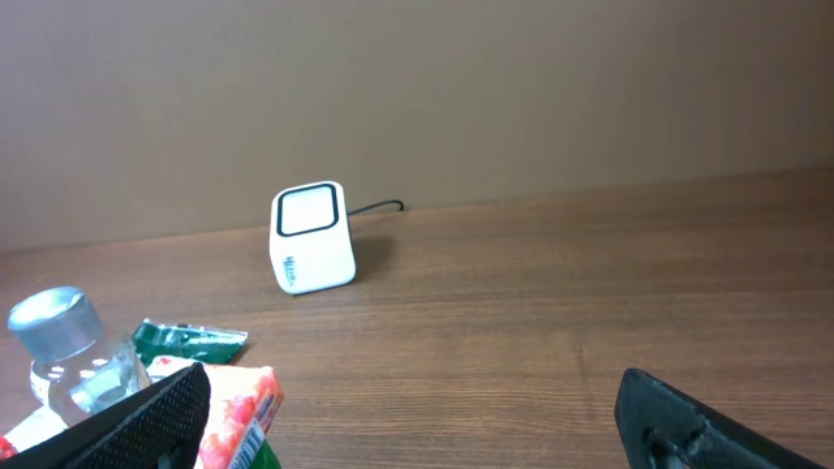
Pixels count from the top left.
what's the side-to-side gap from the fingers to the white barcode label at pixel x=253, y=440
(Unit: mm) 74 millimetres to the left
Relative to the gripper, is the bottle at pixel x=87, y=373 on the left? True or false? True
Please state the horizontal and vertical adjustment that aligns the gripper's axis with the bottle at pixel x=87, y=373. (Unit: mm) 162 millimetres to the left and 78 millimetres down
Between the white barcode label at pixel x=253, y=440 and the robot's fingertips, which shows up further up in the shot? The robot's fingertips
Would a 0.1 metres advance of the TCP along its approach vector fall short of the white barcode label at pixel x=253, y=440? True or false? False
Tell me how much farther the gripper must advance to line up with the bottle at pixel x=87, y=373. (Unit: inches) 3.4 inches
